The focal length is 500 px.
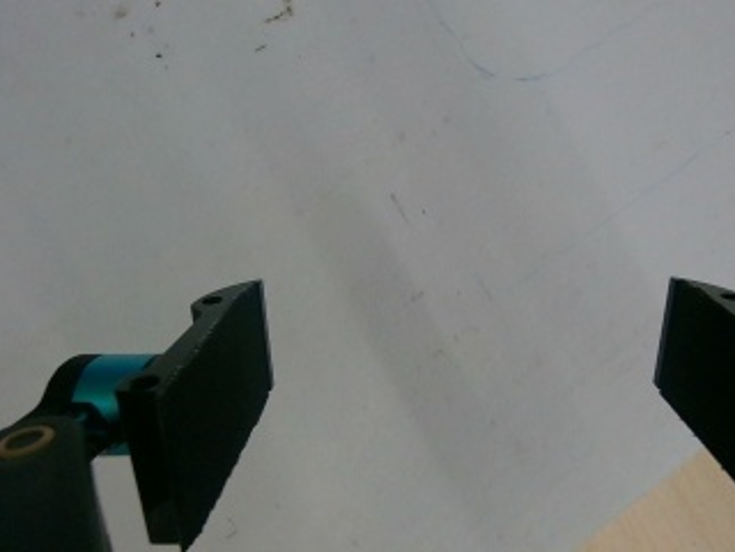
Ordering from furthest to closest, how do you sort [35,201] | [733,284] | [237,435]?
1. [733,284]
2. [35,201]
3. [237,435]

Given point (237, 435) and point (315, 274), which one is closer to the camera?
point (237, 435)

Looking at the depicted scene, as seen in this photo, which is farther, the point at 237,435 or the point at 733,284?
the point at 733,284

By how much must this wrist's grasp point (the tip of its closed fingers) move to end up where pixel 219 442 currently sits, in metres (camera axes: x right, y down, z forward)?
(-0.042, 0.020, -0.030)

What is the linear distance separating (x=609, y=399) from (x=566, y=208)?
0.09m

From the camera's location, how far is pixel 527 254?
0.23m

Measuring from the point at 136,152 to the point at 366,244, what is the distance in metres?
0.10

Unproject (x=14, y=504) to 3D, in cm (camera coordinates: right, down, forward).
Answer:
(-3.4, 2.2, 5.1)

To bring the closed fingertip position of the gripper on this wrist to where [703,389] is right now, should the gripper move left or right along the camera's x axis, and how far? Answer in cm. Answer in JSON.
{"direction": "right", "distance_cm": 4.1}

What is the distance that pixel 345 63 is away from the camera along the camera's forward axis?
0.22 meters

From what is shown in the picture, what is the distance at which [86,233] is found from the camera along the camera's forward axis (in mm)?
214

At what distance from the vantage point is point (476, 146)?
224mm

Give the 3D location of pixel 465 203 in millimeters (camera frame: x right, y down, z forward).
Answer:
(45, -33, 224)

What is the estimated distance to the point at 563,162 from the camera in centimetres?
22.6

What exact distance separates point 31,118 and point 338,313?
0.15m

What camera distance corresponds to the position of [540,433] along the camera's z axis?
228 millimetres

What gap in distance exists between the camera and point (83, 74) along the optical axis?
213 mm

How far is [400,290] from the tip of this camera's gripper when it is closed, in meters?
0.11

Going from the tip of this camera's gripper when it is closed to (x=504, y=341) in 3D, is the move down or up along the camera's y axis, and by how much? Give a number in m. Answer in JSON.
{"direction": "down", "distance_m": 0.024}

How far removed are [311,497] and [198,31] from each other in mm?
206

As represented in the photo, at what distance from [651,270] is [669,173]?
0.157 feet

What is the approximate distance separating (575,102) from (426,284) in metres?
0.11

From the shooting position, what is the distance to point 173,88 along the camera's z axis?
0.21 meters

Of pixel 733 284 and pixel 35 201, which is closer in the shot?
pixel 35 201

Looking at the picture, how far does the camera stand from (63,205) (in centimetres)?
21.4

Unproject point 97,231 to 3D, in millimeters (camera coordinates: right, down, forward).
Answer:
(-110, -18, 214)

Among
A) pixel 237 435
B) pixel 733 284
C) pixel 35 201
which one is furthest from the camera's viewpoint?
pixel 733 284
